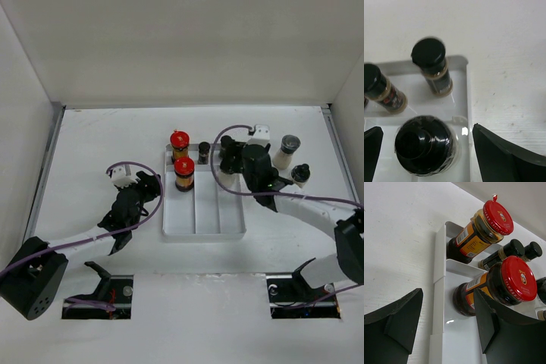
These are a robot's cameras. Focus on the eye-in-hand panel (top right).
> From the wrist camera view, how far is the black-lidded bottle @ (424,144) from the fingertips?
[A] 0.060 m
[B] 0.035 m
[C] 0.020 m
[C]
